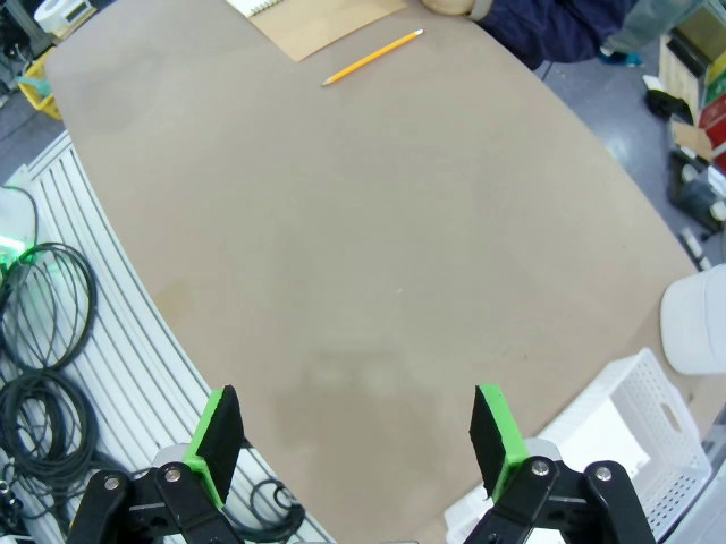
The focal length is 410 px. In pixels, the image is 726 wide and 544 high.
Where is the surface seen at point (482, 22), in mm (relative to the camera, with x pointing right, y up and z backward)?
(180, 396, -523)

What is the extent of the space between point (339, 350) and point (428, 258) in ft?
0.458

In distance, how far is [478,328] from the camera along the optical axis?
44.1cm

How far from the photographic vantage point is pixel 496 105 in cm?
50.0

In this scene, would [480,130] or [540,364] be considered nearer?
[540,364]

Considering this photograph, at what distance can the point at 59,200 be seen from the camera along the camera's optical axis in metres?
0.612

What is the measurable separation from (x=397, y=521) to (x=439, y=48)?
610 mm

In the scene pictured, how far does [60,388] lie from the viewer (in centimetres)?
53.8

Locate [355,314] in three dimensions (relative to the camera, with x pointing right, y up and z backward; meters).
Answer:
(-0.009, -0.034, -0.441)

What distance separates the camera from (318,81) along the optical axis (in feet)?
1.644

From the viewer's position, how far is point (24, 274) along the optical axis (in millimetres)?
570

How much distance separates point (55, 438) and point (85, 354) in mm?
159

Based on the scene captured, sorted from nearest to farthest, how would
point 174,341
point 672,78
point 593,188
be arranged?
point 593,188
point 174,341
point 672,78

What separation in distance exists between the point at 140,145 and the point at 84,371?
1.214ft

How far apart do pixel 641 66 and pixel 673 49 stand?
0.341m

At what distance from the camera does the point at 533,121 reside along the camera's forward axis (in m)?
0.497

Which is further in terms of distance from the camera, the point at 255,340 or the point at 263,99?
the point at 263,99

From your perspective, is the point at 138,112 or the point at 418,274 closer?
the point at 418,274

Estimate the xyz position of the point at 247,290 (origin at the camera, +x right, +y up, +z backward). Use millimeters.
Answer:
(-128, -9, -444)

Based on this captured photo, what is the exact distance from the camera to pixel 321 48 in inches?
20.16

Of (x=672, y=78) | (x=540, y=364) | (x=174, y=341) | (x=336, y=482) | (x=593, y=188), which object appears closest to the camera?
(x=336, y=482)

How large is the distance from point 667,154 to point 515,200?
1.663 meters

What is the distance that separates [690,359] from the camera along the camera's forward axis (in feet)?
1.286
